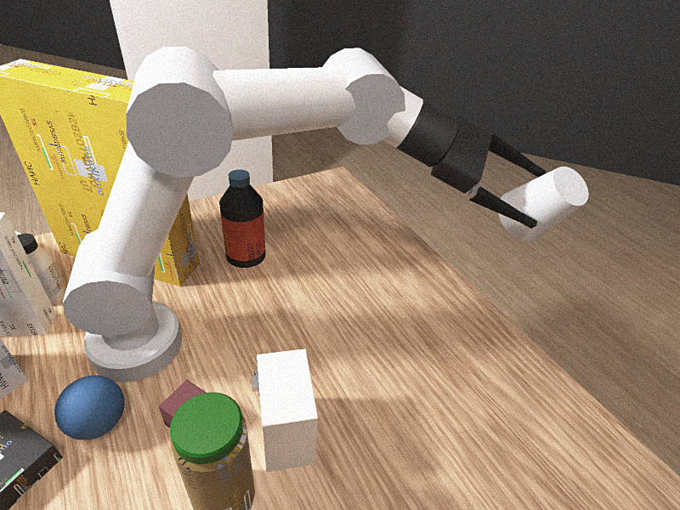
Of the cup at (545, 201) and the ball at (89, 407), which one is farther from the camera? Reply in plain English. Answer: Between the ball at (89, 407) and the cup at (545, 201), the one lying at greater depth is the cup.
Of the bottle at (242, 222) and the jar at (213, 453), which one is farther from the camera? Reply in plain English. Answer: Between the jar at (213, 453) and the bottle at (242, 222), the one lying at greater depth is the bottle.
Of the spot at (372, 241) and the spot at (76, 101), which one is farther from the camera? Reply in plain English. Answer: Between the spot at (76, 101) and the spot at (372, 241), the one lying at greater depth is the spot at (372, 241).
